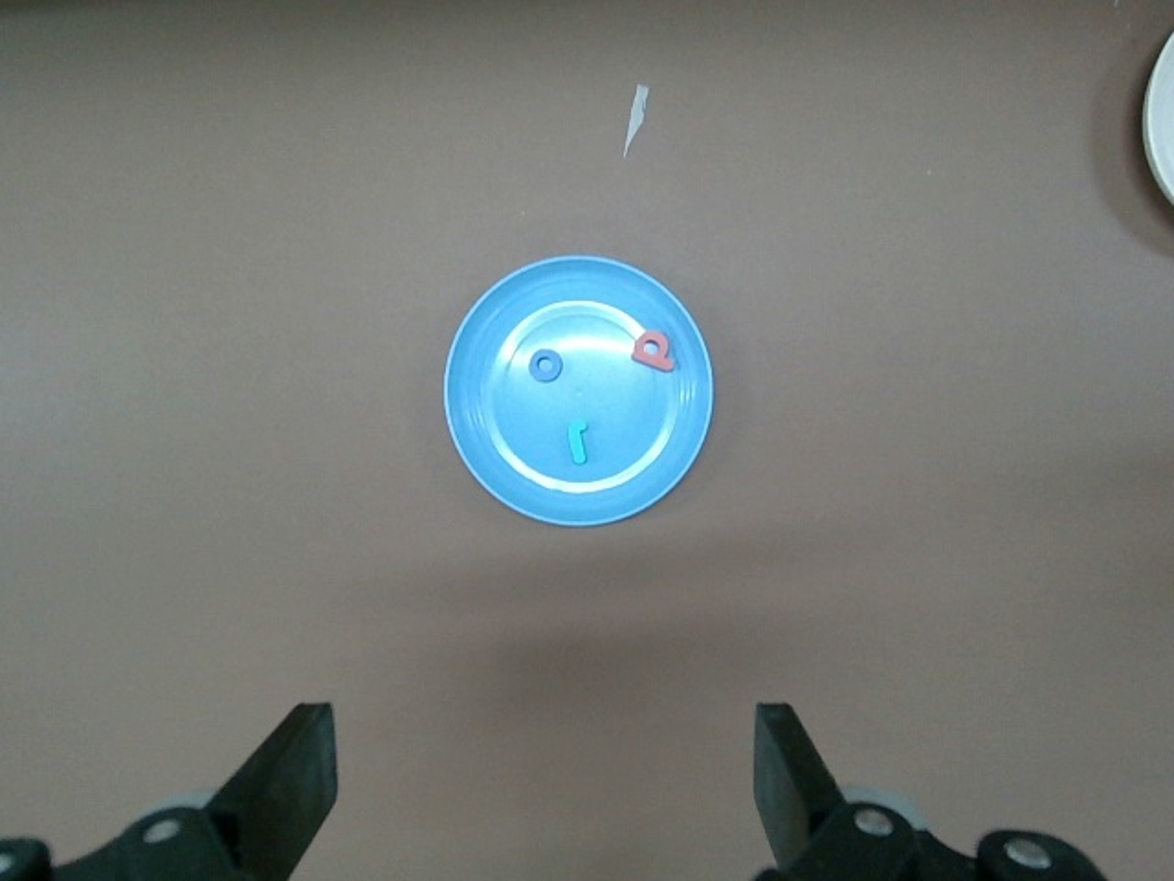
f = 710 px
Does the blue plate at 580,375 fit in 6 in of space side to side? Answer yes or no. No
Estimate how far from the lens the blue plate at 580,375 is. Around 53.9 cm
